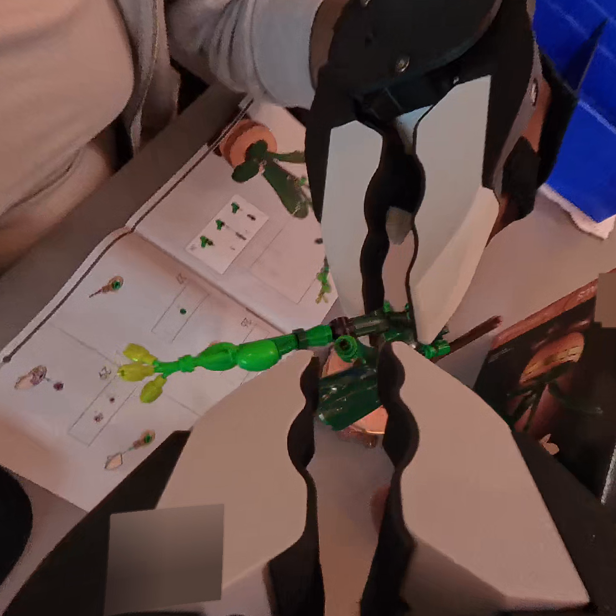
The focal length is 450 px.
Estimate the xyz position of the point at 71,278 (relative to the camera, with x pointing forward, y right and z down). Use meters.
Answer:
(0.373, -0.176, -0.017)

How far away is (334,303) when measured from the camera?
423 mm

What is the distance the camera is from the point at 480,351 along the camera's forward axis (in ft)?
1.466

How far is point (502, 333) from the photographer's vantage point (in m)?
0.447

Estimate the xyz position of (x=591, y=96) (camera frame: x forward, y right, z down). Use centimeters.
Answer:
(64.5, 40.1, -28.6)

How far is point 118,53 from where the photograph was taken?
0.350 metres

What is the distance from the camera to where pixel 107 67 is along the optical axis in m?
0.343

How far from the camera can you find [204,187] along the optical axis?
17.24 inches

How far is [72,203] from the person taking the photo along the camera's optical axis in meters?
0.414

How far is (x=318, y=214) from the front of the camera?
7.80 inches

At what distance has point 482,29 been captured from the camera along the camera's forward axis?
0.168m

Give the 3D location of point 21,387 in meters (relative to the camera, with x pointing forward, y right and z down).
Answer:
(0.333, -0.197, 0.060)
